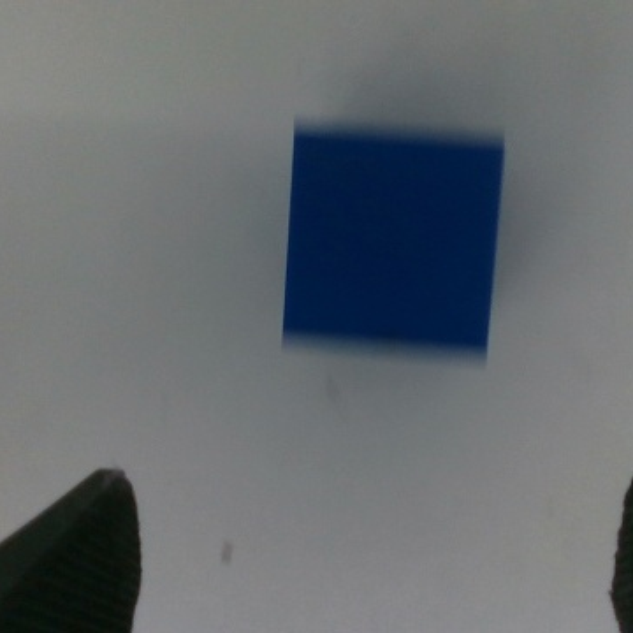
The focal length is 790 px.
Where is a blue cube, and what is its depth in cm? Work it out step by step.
Location: (394, 194)
Opposite edges: (288, 233), (495, 246)
Span in the image = √((495 - 288)² + (246 - 233)²) = 207 px
Actual span ≈ 5.0 cm
Distance = focal length × actual span / span in the image = 790 × 5.0 / 207 = 19.1 cm
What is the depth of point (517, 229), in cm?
23.7
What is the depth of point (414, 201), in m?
0.191
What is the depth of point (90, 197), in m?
0.249
